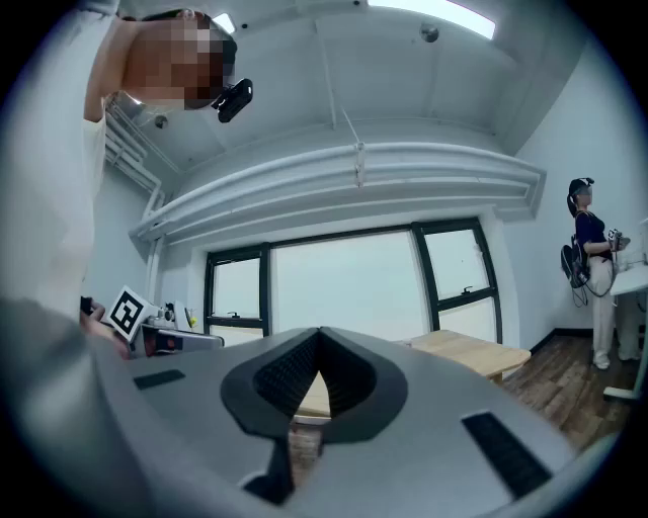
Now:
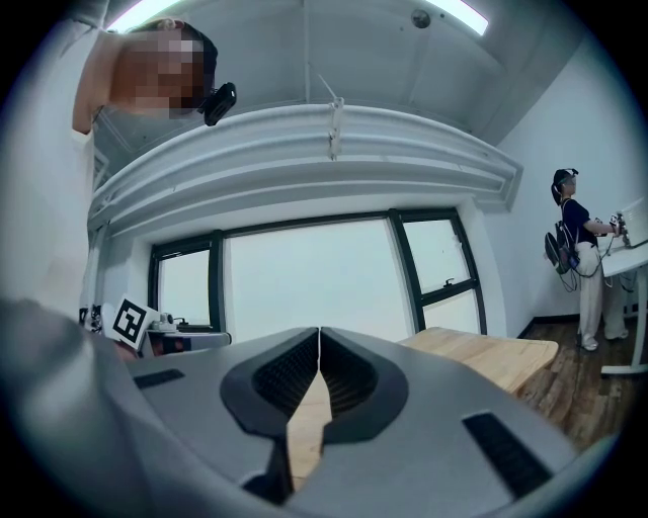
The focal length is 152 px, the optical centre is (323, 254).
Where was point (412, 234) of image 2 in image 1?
[433, 245]
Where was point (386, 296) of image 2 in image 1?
[406, 301]
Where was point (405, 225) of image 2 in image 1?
[426, 236]
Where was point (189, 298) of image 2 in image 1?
[242, 297]
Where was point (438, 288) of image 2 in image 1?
[456, 295]
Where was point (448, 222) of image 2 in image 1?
[470, 231]
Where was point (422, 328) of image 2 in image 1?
[434, 331]
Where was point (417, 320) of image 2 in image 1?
[433, 324]
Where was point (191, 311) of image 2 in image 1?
[243, 306]
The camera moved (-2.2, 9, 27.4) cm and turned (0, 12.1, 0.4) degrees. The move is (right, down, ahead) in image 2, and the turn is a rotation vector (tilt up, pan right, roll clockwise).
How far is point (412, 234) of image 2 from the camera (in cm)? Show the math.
Same point in image 1: (433, 245)
Lens distortion: too large to triangulate
Depth ≈ 141.0 cm
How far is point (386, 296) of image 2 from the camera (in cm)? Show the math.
Same point in image 1: (406, 301)
Lens distortion: too large to triangulate
Depth ≈ 126.5 cm
